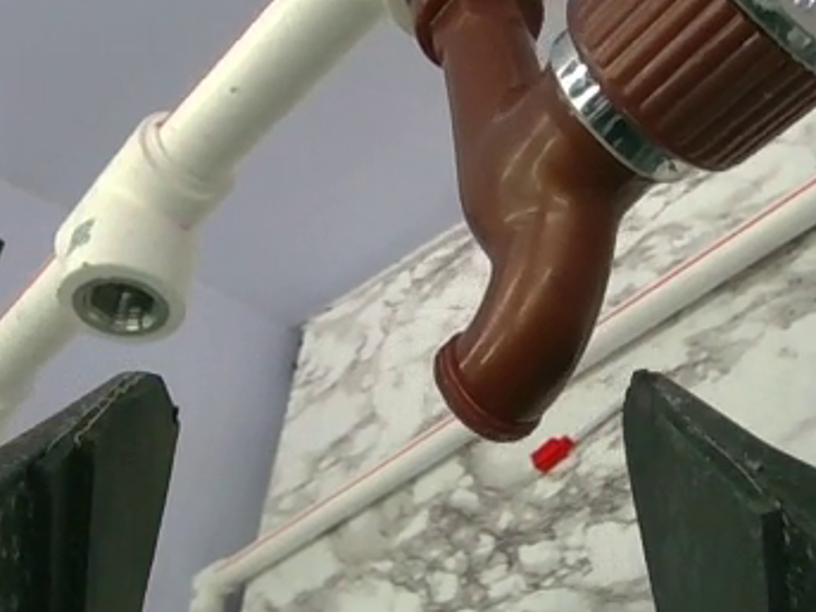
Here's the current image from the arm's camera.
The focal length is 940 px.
fingertip-to-dark reddish-brown faucet distance (inches) = 2.9
